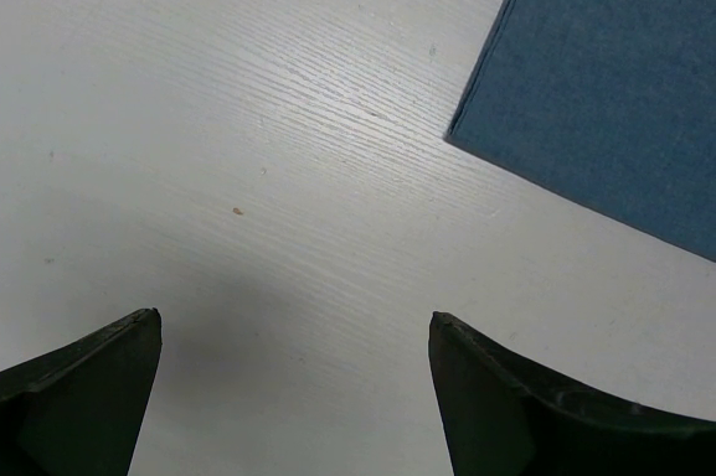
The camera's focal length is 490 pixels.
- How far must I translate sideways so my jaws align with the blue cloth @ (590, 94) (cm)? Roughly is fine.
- right 18 centimeters
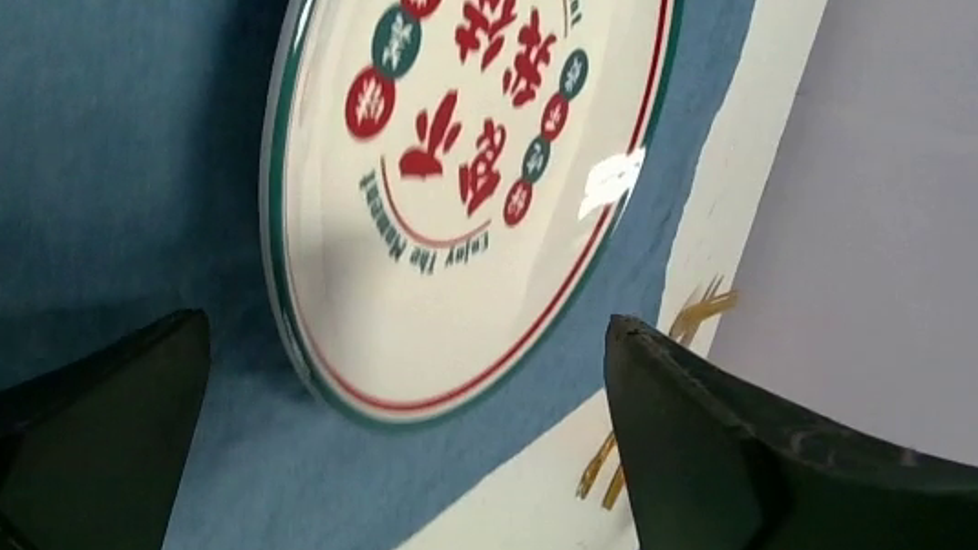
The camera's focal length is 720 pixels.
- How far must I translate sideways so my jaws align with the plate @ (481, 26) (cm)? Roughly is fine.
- right 2 centimeters
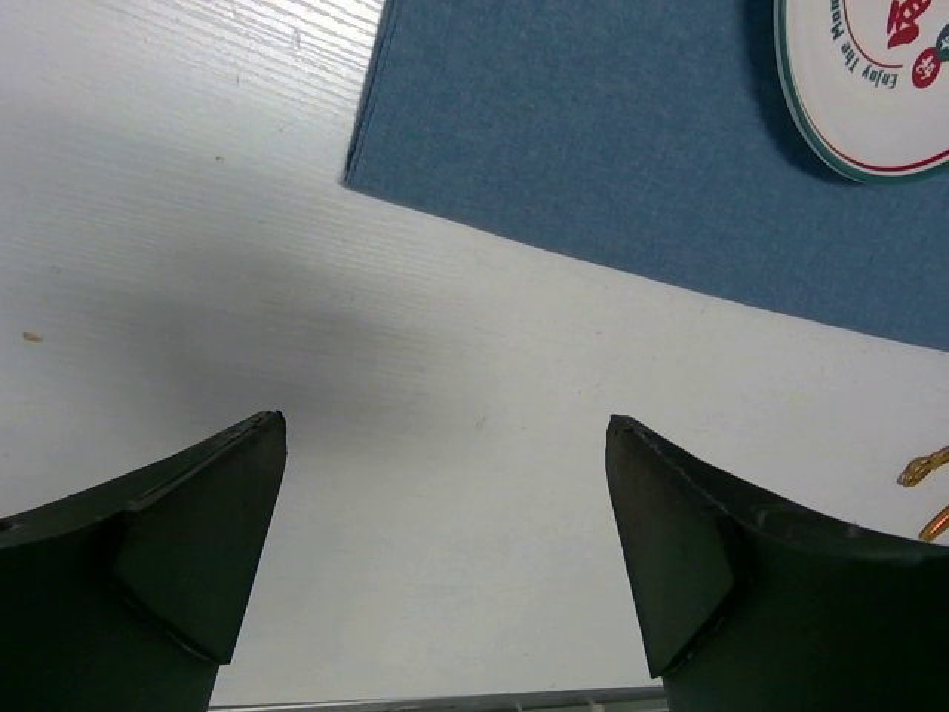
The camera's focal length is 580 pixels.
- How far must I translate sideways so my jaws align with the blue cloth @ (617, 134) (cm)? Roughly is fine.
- right 7 centimeters
